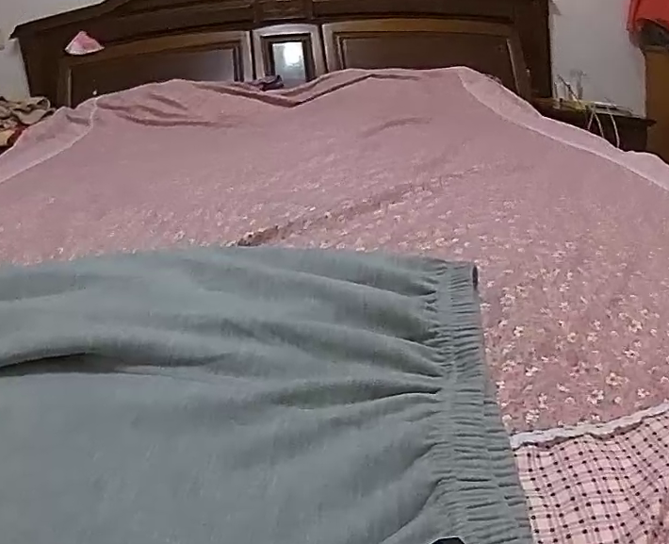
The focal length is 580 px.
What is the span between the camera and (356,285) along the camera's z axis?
38.6cm

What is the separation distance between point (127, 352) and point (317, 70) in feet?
6.420

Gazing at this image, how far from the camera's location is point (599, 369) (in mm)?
343

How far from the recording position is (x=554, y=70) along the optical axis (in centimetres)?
221.5

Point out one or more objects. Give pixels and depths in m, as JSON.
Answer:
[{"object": "floral bedspread", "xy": [650, 309], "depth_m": 0.424}]

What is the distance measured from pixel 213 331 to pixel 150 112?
5.040 feet

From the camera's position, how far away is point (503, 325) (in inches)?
15.48

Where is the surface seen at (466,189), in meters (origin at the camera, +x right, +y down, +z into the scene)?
(0.171, -0.107, 0.726)

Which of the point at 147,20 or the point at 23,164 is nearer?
the point at 23,164

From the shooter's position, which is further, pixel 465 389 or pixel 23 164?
pixel 23 164

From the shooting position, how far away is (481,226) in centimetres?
59.1

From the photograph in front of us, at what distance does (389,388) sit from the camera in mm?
294

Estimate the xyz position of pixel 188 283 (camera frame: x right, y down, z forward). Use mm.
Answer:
(-104, 7, 408)

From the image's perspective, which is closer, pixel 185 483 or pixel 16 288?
pixel 185 483

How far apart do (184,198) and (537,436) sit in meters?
0.617

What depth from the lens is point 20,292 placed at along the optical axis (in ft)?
1.385

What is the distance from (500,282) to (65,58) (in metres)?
2.170

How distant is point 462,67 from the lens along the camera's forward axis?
2055mm
